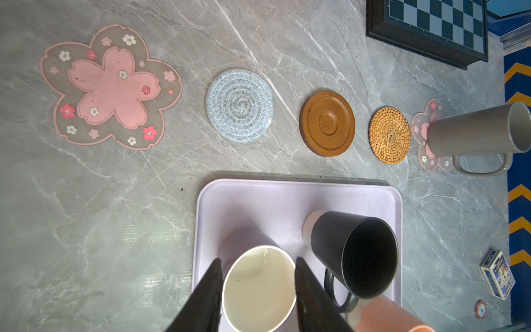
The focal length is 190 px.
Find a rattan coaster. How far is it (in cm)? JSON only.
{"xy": [390, 135], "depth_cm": 37.4}
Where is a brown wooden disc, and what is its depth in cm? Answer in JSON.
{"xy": [327, 122], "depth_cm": 33.1}
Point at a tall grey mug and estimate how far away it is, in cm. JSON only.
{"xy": [467, 141], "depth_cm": 34.6}
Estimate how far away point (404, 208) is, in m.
0.383
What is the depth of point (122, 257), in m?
0.238
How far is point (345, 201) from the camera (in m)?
0.337
